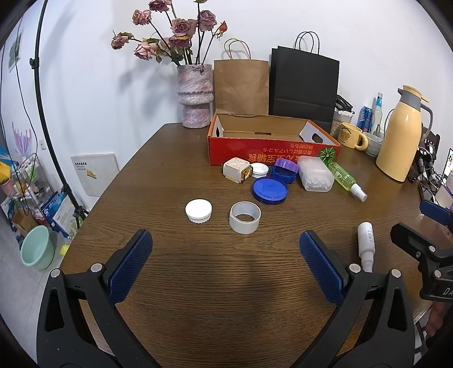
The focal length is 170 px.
Input: Which direction, right or left, would a robot push the green spray bottle to get it to the small white cap at (260, 169)?
Output: Left
Input: Vertically in the image, from the empty red cardboard box at (255, 150) to the black bag at (304, 88): up or down?
Output: Up
Input: Which vertical direction in the image is the brown bag at (241, 85) from the small white cap at (260, 169)? Answer up or down.
Output: Up
Input: For the black bag at (304, 88) to reach the cream cube case at (237, 170), which vertical direction in the image does it need to move?
Output: Down
